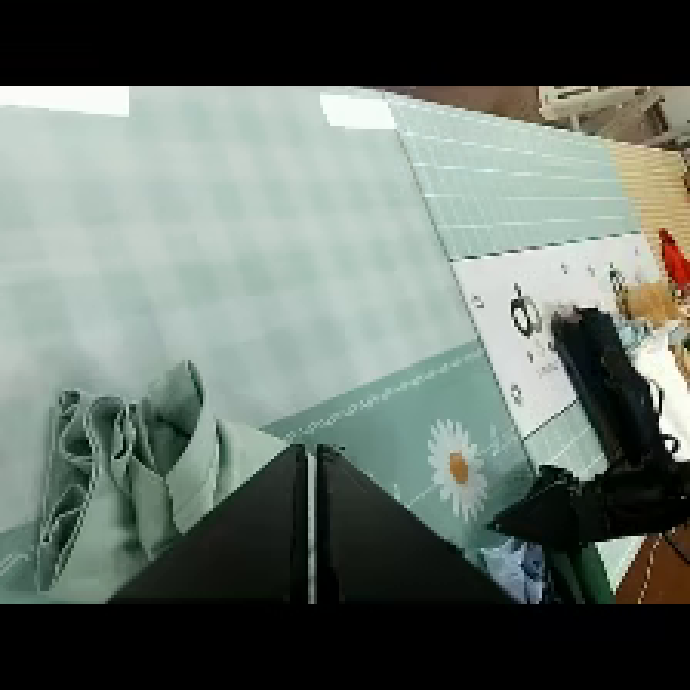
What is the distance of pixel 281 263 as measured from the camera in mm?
722

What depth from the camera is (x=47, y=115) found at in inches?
22.35

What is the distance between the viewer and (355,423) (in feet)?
2.381

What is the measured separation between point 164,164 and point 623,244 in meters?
1.276

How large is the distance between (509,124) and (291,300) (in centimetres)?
81.7

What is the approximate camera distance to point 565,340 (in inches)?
46.25

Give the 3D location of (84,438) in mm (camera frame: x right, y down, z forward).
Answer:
(-158, 55, 492)

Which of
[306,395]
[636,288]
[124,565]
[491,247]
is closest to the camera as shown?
[124,565]

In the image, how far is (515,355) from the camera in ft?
3.434

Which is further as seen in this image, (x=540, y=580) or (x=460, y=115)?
(x=460, y=115)

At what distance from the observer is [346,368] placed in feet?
2.441

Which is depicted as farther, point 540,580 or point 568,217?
point 568,217

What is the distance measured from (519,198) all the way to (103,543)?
3.235ft

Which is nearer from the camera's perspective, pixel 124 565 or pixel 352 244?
pixel 124 565

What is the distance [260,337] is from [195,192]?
5.60 inches

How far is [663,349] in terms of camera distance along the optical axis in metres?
1.428

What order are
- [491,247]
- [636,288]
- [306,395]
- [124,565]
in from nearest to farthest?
[124,565]
[306,395]
[491,247]
[636,288]

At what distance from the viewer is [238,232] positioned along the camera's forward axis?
68.9 centimetres

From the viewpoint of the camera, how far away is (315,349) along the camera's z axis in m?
0.718

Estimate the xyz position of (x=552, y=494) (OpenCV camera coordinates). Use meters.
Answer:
(0.219, 0.131, 0.702)

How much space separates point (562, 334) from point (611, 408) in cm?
13.8

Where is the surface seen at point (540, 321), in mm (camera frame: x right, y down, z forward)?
(341, -55, 1153)

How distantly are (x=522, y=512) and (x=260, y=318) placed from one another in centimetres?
30.7
